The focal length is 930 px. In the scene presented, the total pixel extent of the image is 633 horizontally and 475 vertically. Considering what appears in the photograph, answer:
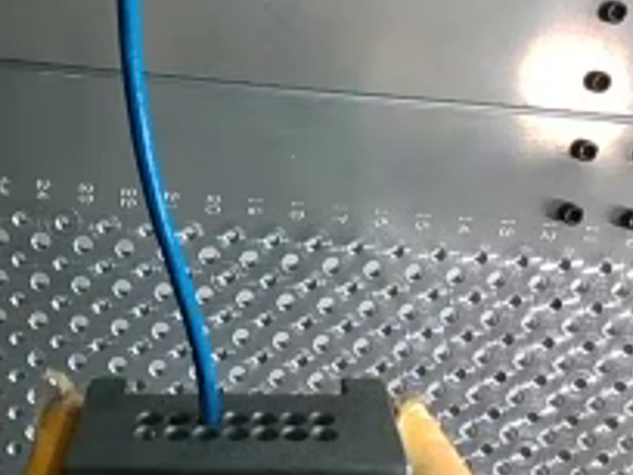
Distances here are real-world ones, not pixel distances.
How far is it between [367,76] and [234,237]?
0.315 ft

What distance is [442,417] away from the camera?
0.476 m

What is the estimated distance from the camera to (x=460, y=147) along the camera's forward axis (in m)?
0.443

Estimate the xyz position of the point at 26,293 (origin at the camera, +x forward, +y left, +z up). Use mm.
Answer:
(438, 139, -26)

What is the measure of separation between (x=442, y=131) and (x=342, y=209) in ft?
0.186

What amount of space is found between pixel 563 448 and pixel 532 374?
0.046 meters

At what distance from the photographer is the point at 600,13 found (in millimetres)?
435

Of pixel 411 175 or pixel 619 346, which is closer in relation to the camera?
pixel 411 175

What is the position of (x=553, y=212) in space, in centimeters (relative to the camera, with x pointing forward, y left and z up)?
(45.6, -11.1, 1.1)

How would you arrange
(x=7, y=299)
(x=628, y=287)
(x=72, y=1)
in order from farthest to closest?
(x=628, y=287)
(x=7, y=299)
(x=72, y=1)

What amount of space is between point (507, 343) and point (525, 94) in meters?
0.120

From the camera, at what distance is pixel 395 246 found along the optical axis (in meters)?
0.453

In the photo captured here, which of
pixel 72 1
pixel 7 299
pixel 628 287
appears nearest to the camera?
pixel 72 1

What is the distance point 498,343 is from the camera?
1.540ft

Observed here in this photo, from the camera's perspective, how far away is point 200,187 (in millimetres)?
435

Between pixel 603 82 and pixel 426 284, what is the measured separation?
0.388 ft

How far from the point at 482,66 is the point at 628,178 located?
8.8cm

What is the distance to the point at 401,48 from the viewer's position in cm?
43.0

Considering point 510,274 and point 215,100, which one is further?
point 510,274

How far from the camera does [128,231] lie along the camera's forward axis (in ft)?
1.431

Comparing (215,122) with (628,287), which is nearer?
(215,122)

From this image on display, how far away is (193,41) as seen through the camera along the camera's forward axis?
0.419 metres

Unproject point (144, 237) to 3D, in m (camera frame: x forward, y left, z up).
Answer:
(0.437, 0.081, 0.000)
